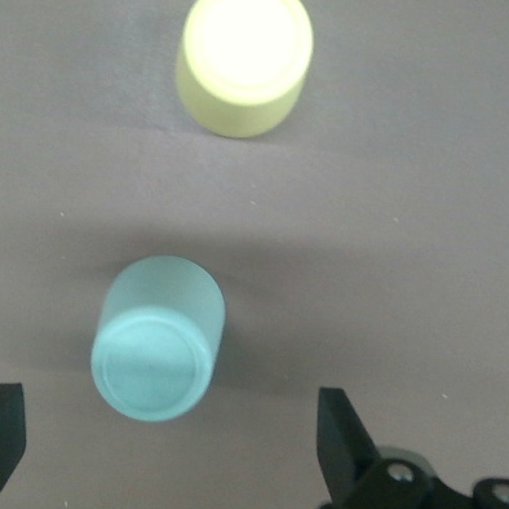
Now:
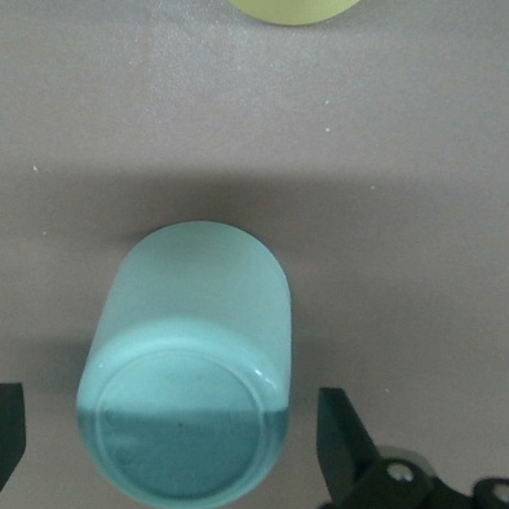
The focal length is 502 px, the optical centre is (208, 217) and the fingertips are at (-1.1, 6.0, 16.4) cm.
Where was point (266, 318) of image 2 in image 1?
[209, 317]
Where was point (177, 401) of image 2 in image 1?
[151, 353]
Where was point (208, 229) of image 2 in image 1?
[174, 260]
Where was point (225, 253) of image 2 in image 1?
[185, 277]
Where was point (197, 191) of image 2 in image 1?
[167, 237]
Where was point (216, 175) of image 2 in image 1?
[181, 226]
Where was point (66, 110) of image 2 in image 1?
[86, 178]
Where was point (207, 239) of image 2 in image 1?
[174, 265]
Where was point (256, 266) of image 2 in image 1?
[204, 287]
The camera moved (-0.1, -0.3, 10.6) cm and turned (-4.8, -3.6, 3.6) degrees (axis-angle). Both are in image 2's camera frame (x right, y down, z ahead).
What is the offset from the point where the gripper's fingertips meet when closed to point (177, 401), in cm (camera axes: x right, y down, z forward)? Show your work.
Same point in image 1: (151, 353)
Lens distortion: small
With the camera's turn undone = (151, 353) rotated by (4.8, 3.6, -3.6) degrees = (191, 310)
Parallax in y = 310 - 401 = -91 px
Pixels from centre = 310 - 217 = 93 px
Depth = (focal length * move down - pixels from centre * move ahead) / parallax = (502 * (-0.3) - 93 * 10.6) / (-91) = (-150.6 - 985.8) / (-91) = -1136.4 / (-91) = 12.5 cm
Right of the camera = (x - centre x) * depth / focal length = (177 - 208) * 12.5 / 502 = -0.8 cm
Down from the camera = (y - centre y) * depth / focal length = (401 - 217) * 12.5 / 502 = 4.6 cm
From the fingertips = (right, down, depth) - fingertips = (-0.8, 4.6, 12.5) - (-1.1, 6.0, 16.4) = (0.3, -1.4, -3.9) cm
Between the fingers? no
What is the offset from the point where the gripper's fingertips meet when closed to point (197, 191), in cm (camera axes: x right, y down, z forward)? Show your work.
Same point in image 1: (167, 237)
Lens distortion: small
With the camera's turn undone = (167, 237) rotated by (4.8, 3.6, -3.6) degrees = (199, 196)
Parallax in y = 196 - 191 = 5 px, too small to triangulate
Depth by eye ≈ 19.9 cm
Right of the camera = (x - centre x) * depth / focal length = (197 - 208) * 19.9 / 502 = -0.4 cm
Down from the camera = (y - centre y) * depth / focal length = (191 - 217) * 19.9 / 502 = -1.0 cm
From the fingertips = (right, down, depth) - fingertips = (-0.4, -1.0, 19.9) - (-1.1, 6.0, 16.4) = (0.7, -7.0, 3.5) cm
Between the fingers? no
